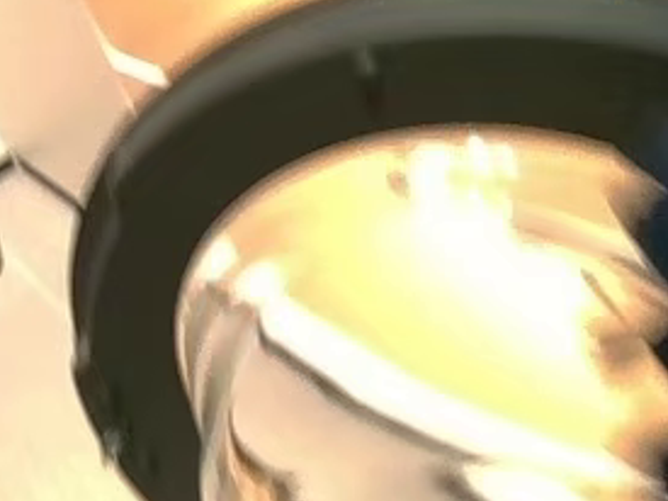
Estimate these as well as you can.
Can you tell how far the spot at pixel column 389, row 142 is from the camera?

around 13.6 in

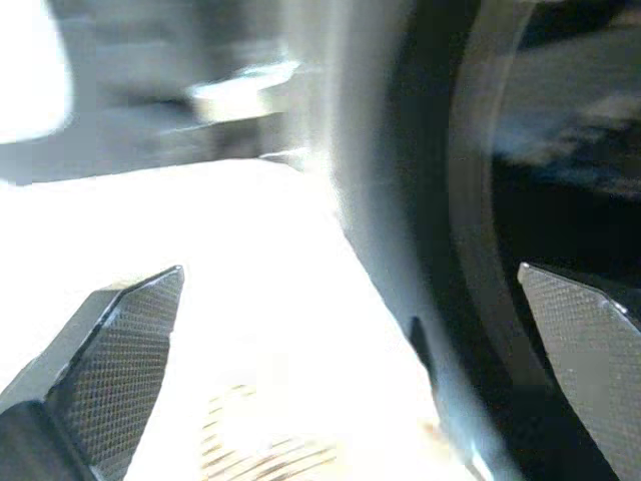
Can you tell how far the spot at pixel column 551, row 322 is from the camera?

around 3.6 in

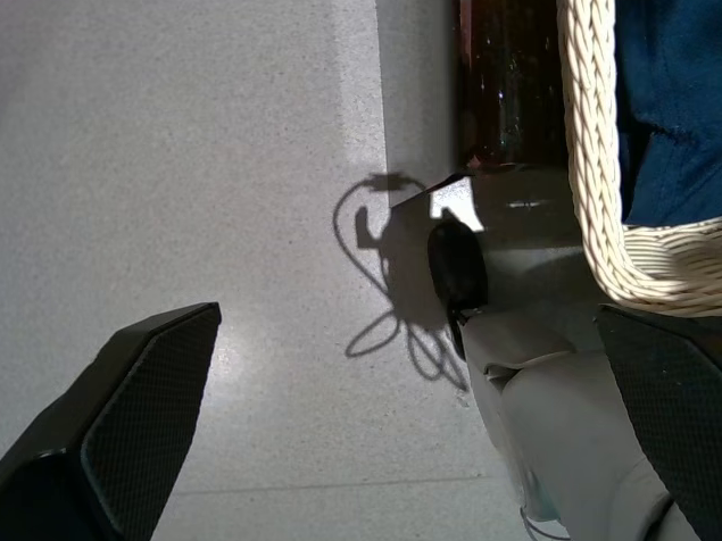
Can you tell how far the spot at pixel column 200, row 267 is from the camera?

around 24.1 in

